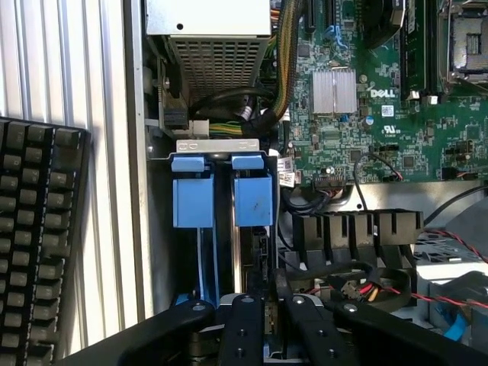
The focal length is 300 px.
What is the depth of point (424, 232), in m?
0.326
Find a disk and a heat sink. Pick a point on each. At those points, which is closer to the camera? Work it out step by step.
Disk: pixel (253, 199), depth ~ 16.4 cm
Heat sink: pixel (334, 92), depth ~ 29.7 cm
Comparison: 16.4 < 29.7
Answer: disk
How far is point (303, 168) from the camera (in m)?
0.307
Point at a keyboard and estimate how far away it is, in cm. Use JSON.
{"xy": [38, 243], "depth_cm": 28.5}
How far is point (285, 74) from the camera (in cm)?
22.4
